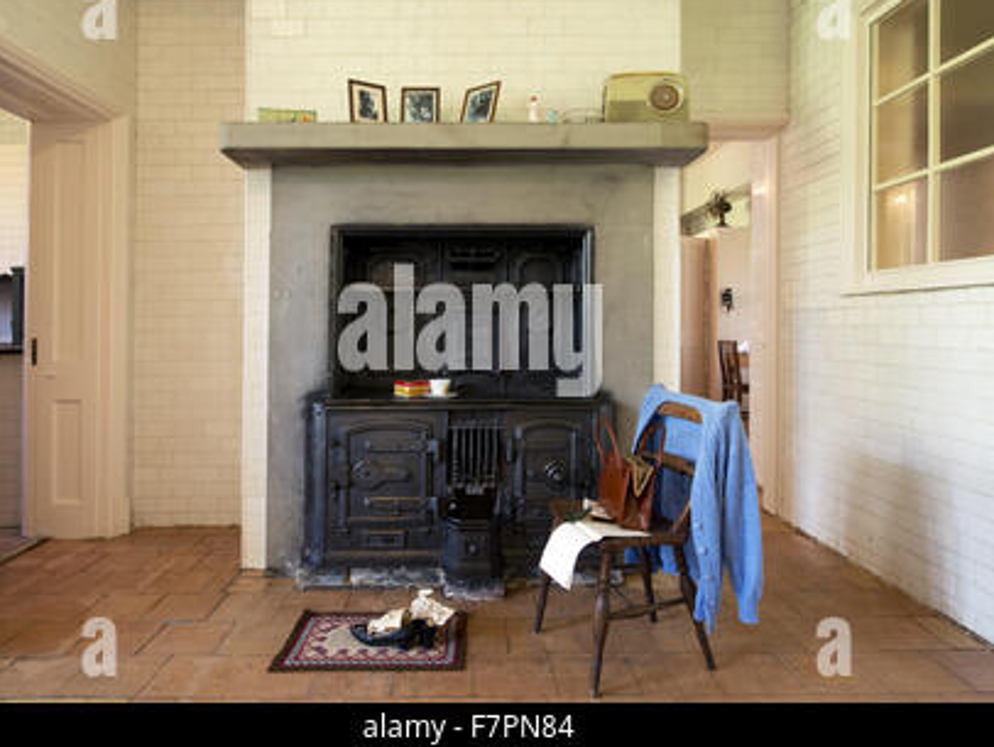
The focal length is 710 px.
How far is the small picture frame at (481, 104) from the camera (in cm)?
361.3
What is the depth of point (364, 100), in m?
3.613
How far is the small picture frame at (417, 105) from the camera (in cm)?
363.9
